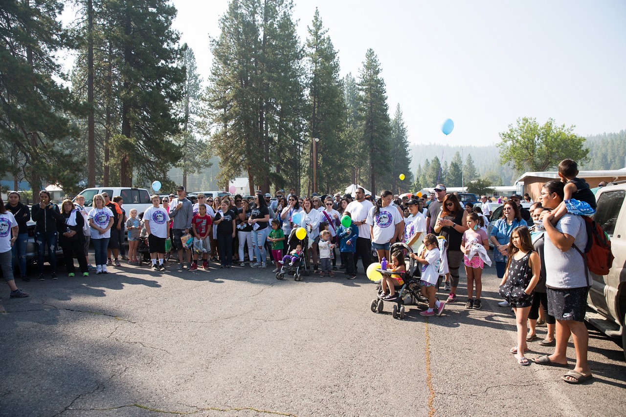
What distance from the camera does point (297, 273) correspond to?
930 cm

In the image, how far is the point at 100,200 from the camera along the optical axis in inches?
399

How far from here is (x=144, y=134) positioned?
79.6 feet

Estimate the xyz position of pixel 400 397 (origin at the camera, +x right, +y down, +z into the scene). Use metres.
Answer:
(0.82, 1.79, 3.70)

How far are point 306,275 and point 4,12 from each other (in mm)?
19627

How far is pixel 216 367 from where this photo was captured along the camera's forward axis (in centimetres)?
439

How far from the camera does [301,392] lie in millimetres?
3803

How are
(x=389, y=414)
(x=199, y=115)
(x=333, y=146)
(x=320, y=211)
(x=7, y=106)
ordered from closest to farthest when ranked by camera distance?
(x=389, y=414) → (x=320, y=211) → (x=7, y=106) → (x=199, y=115) → (x=333, y=146)

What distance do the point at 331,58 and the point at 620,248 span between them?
45543 mm

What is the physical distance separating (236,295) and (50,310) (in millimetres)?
3123

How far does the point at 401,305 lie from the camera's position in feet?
20.6

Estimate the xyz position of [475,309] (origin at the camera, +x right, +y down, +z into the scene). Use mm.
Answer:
(2825, 1754, 6820)

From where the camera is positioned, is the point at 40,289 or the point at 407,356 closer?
the point at 407,356

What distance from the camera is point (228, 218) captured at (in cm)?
1093

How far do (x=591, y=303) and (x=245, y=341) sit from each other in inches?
182

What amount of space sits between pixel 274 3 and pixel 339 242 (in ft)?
112

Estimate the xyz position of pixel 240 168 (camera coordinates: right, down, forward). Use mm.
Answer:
(-6601, -3667, 35688)

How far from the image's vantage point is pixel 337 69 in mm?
48844

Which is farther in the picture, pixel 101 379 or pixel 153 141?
pixel 153 141

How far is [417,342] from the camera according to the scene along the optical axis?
521 cm

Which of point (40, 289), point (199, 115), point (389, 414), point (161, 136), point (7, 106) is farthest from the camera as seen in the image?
point (199, 115)

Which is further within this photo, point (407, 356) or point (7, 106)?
point (7, 106)

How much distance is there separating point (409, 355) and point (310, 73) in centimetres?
4514
